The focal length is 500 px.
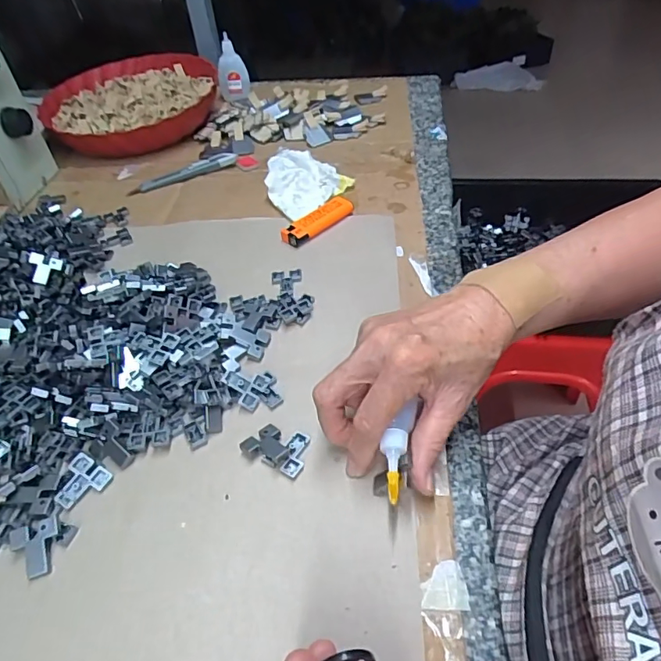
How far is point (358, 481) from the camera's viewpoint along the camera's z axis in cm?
31.3

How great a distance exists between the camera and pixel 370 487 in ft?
1.016

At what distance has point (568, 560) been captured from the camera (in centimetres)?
27.4

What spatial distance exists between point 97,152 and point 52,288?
0.868 ft

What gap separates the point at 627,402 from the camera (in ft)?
0.726

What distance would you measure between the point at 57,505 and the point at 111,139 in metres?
0.461

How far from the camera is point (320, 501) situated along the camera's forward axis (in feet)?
1.001

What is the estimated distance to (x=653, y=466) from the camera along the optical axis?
192mm

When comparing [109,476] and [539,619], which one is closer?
[539,619]

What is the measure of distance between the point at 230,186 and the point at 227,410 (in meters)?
0.312

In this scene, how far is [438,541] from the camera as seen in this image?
28.7 centimetres

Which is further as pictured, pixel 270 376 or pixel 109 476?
pixel 270 376

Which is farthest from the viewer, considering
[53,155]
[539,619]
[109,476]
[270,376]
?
[53,155]

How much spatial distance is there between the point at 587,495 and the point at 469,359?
9.4 centimetres

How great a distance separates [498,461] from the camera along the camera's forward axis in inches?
16.07

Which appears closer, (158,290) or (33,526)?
(33,526)

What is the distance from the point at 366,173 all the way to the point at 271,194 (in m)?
0.116

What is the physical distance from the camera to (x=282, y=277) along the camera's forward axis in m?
0.445

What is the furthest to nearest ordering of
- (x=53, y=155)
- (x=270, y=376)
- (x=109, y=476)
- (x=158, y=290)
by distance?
1. (x=53, y=155)
2. (x=158, y=290)
3. (x=270, y=376)
4. (x=109, y=476)

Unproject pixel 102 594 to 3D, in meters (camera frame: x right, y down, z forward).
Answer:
(-0.125, 0.146, 0.274)

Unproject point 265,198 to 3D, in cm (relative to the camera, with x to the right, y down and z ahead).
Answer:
(-7.0, -14.1, 53.4)

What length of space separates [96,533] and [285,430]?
129 millimetres

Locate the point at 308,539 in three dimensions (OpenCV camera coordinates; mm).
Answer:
(-13, 122, 289)
